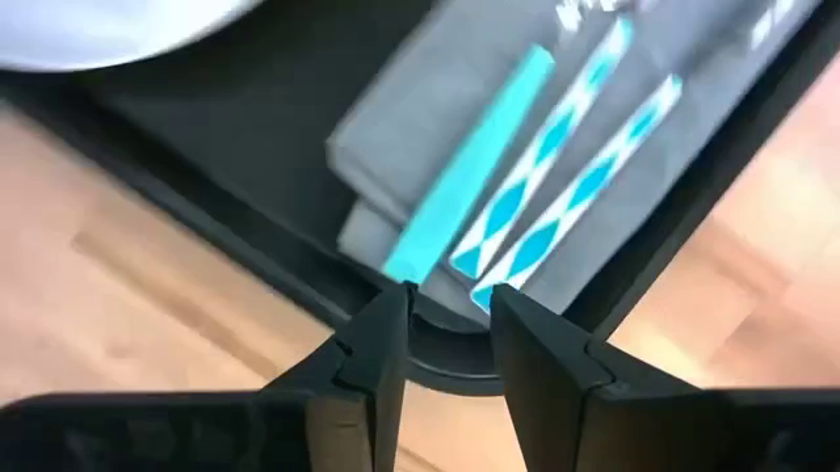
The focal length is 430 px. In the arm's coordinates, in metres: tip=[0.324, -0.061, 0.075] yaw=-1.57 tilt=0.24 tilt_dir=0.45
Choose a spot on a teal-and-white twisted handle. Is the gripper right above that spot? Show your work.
Teal-and-white twisted handle: at (523, 257)
Spot straight below the gripper: (461, 255)
Error right in the picture ≈ 0.025 m
Error up in the picture ≈ -0.001 m
Picture right, in the arm's axes = (cos(yaw), sin(yaw)) = (cos(-1.57), sin(-1.57)) = (0.001, -1.000)
Picture up, in the arm's axes = (-sin(yaw), cos(yaw)) = (1.000, 0.001)
Move = error right × picture right + error up × picture up = 0.025 × (0.001, -1.000) + (-0.001) × (1.000, 0.001) = (-0.001, -0.025) m
Target = tip + move = (0.324, -0.061) + (-0.001, -0.025) = (0.323, -0.086) m
Length of the move = √((-0.001)² + (-0.025)²) = 0.025 m
Lined up (within 0.02 m)? 0.025 ≥ 0.02, so no
